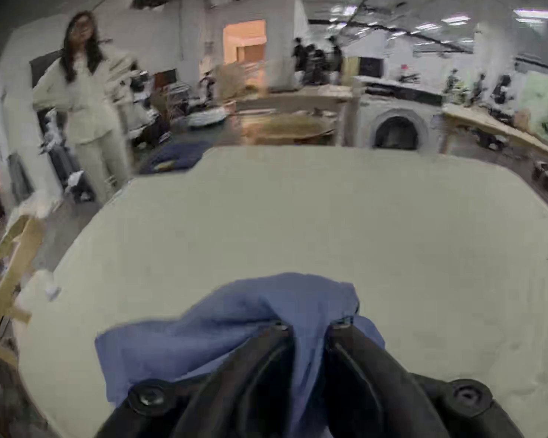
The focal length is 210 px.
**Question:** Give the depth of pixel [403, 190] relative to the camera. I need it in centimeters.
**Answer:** 56.2 cm

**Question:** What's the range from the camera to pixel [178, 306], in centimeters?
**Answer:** 34.6 cm

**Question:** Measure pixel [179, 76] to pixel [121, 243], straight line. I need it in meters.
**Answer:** 5.951 m

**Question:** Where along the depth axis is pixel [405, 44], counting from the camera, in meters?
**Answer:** 4.300 m

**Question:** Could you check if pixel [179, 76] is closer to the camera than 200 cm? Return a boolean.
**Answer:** false

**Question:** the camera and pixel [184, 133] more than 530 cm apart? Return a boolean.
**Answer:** false

